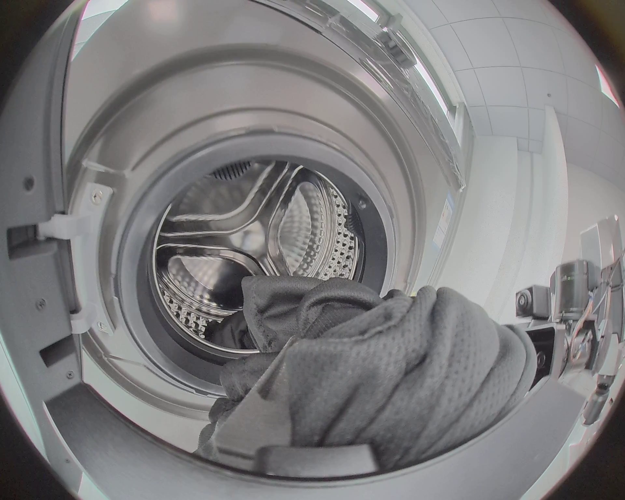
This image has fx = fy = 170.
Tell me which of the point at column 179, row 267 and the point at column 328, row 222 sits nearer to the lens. The point at column 179, row 267.
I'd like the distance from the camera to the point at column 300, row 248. Around 0.508 m.
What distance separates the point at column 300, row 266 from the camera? Around 0.526 m.
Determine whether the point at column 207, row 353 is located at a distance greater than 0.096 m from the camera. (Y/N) Y.
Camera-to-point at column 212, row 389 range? Around 0.148 m.
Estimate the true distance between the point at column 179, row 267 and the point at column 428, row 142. Around 0.556 m.
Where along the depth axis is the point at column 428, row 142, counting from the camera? Around 0.185 m.
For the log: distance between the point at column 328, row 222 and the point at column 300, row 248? Around 0.117 m.
